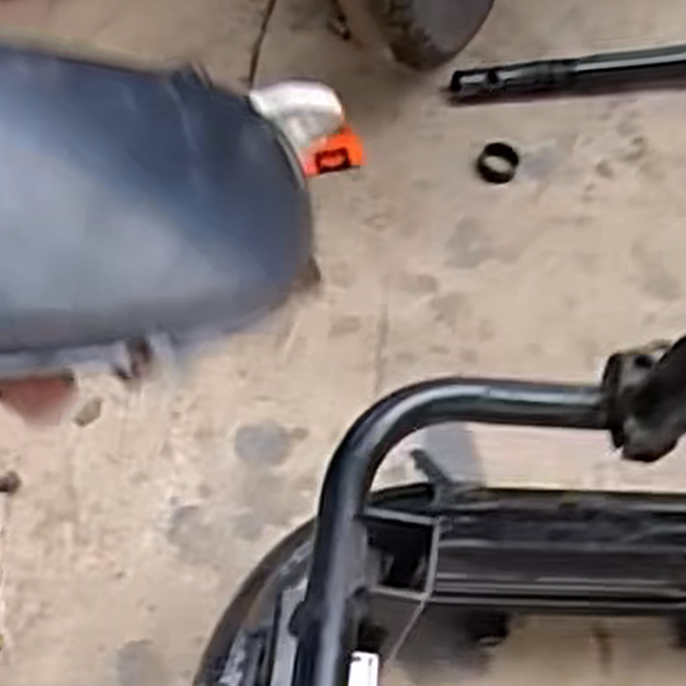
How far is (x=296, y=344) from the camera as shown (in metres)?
0.694

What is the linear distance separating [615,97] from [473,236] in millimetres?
191

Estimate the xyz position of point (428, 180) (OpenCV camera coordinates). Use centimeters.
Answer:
(6.2, -11.9, 80.0)

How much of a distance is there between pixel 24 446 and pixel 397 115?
14.85 inches

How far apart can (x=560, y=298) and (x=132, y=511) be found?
1.081 feet

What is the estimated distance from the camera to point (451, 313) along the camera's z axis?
0.739m

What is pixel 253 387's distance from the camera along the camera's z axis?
677 mm

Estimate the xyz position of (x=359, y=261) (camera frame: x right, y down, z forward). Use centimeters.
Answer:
(1.1, -5.5, 73.4)

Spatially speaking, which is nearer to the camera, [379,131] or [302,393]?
[302,393]

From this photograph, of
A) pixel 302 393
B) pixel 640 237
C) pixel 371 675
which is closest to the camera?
pixel 371 675

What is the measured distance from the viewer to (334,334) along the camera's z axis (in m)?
0.708

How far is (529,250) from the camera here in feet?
2.546

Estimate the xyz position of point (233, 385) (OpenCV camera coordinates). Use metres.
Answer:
(-0.068, 0.026, 0.675)

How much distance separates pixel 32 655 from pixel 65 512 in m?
0.080

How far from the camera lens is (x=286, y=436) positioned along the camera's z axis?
0.662 metres

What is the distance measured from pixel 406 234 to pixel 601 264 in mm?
139

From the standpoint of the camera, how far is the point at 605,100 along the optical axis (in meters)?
0.866

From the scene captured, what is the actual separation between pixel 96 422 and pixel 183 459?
0.058m

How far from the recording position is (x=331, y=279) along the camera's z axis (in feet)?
2.348

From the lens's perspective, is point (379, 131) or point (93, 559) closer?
point (93, 559)

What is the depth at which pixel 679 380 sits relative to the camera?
394 mm

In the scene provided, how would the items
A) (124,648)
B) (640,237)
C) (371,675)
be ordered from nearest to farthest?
(371,675)
(124,648)
(640,237)
